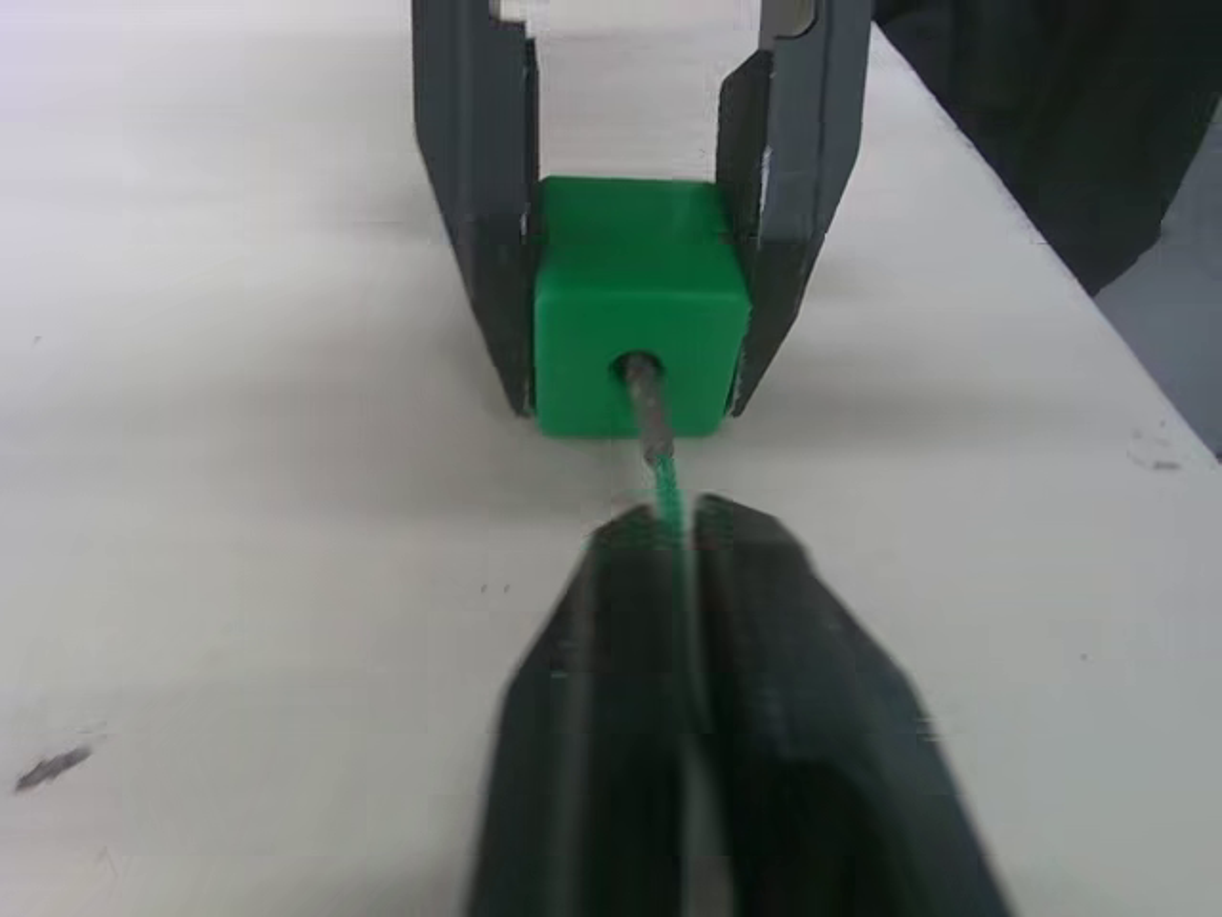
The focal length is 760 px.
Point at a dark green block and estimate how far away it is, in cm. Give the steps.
Position in the image: (638, 272)
Opposite edges: (535, 307), (749, 307)
Size in the image = 749 − 535 = 214 px
True size ≈ 2.8 cm
Distance from the camera = focal length × true size / size in the image = 760 × 2.8 / 214 = 9.9 cm
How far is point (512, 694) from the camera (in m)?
0.068
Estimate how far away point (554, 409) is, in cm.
11.1
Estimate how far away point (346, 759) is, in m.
0.086
